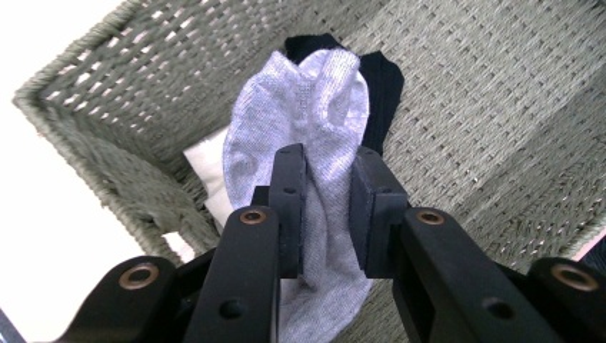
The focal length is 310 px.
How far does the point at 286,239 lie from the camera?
8.3cm

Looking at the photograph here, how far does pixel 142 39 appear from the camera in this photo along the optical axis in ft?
0.55

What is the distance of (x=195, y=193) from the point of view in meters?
0.25

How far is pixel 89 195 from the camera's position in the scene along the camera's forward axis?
0.847ft

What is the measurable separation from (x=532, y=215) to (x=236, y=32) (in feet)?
0.86

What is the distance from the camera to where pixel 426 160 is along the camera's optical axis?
254 millimetres

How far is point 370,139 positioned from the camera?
0.735 ft

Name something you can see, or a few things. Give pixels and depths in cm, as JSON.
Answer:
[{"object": "cream sock", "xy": [207, 172], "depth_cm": 23.4}, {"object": "black sock", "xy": [379, 86], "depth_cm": 23.6}, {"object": "grey sock", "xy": [308, 113], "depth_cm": 11.5}, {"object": "basket wall", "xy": [107, 150], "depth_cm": 17.4}]

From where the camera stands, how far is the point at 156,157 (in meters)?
0.24

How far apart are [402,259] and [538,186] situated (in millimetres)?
239

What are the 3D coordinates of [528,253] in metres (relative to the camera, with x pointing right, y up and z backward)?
(0.152, -0.055, -0.207)

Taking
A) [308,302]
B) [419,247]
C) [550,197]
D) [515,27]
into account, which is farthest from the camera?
[515,27]

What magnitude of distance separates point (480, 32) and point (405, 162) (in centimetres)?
13.3

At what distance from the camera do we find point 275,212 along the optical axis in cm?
7.8

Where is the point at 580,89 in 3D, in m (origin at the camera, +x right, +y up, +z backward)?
(0.235, 0.070, -0.260)

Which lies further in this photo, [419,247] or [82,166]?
[82,166]

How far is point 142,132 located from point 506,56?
1.002 ft

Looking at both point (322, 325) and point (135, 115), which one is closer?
point (322, 325)
